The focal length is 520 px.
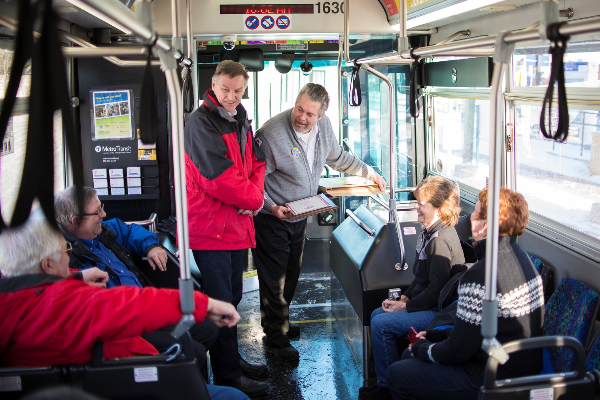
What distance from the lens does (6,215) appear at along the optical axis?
7.63 feet

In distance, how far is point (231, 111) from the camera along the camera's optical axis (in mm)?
3094

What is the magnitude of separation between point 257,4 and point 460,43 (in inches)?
122

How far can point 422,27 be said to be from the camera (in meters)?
4.67

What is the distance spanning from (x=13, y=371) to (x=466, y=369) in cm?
175

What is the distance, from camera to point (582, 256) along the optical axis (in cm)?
285

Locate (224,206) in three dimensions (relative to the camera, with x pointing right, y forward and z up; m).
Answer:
(-0.45, 3.12, -0.04)

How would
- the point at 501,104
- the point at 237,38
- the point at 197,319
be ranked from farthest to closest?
1. the point at 237,38
2. the point at 197,319
3. the point at 501,104

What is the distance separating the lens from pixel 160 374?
176 centimetres

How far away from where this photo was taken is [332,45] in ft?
17.4

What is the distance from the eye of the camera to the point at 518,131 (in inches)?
142

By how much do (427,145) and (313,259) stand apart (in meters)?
1.73

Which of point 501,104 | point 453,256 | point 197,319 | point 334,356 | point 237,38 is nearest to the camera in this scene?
point 501,104

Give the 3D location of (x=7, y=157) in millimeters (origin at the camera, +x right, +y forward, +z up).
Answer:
(-1697, 2990, 248)

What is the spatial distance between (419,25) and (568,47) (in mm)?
1939

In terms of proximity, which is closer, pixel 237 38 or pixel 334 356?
pixel 334 356

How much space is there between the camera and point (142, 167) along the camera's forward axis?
4.81 meters

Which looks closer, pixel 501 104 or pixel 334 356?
pixel 501 104

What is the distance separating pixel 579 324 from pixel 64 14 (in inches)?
148

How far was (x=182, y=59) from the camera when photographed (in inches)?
96.7

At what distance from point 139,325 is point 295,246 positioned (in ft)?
6.86

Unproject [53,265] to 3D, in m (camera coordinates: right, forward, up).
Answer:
(-0.95, 1.99, -0.25)

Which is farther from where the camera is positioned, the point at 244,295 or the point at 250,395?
the point at 244,295
